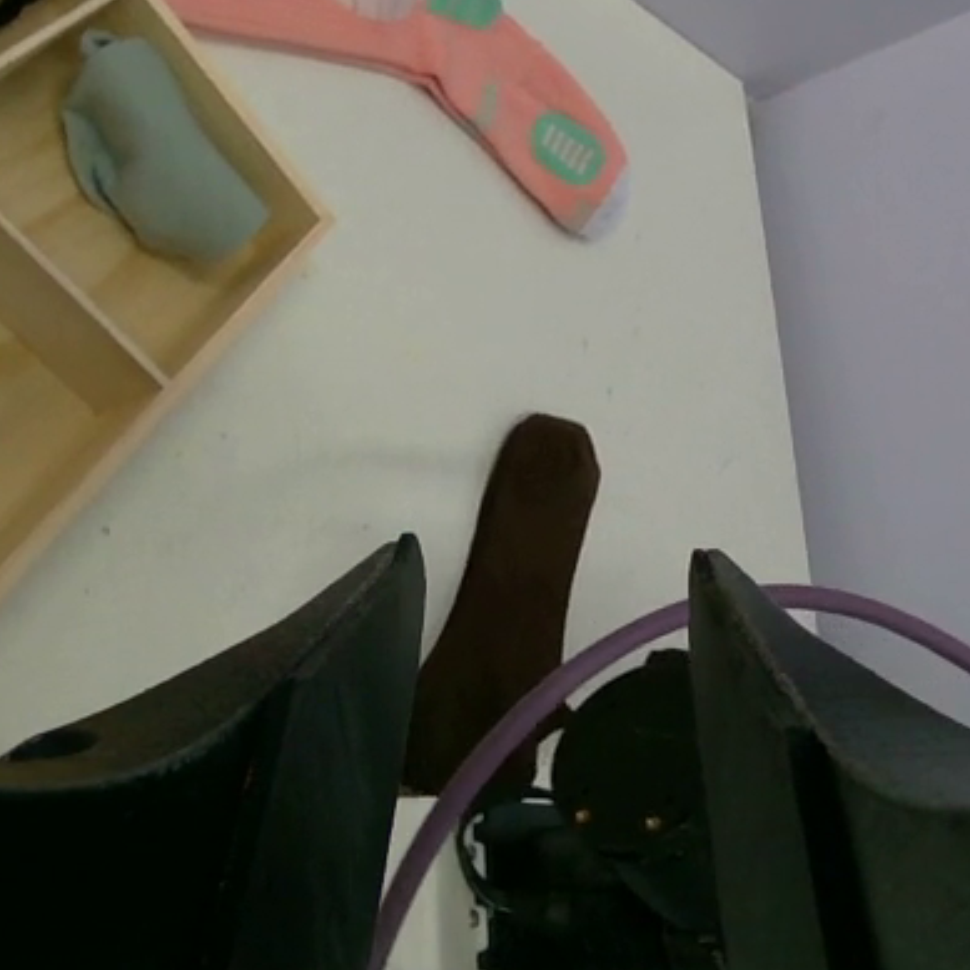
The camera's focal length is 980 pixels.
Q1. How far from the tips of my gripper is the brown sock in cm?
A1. 37.4 cm

